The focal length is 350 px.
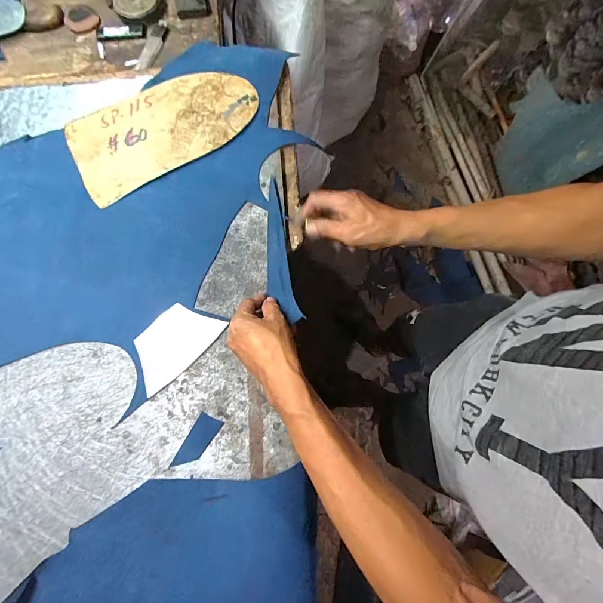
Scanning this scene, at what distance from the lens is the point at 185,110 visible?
1.699 ft

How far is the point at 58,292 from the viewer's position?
1.537 feet

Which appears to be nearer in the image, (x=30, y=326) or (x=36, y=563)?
(x=36, y=563)

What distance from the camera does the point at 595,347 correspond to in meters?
0.28

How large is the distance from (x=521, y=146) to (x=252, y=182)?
1384mm

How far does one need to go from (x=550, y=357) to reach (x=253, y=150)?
0.45 metres

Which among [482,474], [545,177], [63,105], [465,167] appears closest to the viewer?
[482,474]

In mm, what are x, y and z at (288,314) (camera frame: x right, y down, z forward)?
(-17, 17, 449)

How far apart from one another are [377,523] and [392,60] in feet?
5.65

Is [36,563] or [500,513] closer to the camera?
[500,513]

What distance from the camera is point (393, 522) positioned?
27.1cm

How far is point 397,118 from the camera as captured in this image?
1.60 meters

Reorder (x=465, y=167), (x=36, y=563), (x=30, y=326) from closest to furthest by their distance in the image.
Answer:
(x=36, y=563) < (x=30, y=326) < (x=465, y=167)

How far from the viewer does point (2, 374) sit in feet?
1.46

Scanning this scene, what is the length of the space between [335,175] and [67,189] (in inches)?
45.91

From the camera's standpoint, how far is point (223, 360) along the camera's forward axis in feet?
1.48

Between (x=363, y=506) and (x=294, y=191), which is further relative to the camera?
(x=294, y=191)

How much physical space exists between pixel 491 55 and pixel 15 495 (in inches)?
77.28

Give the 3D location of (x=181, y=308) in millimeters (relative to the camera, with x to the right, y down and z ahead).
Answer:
(-161, 10, 463)

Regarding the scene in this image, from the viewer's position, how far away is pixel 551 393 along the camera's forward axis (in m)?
0.29

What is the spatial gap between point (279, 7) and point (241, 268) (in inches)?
29.47

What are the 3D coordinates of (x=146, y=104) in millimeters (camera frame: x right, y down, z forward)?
(-233, -295, 520)

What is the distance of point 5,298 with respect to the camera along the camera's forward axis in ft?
1.53
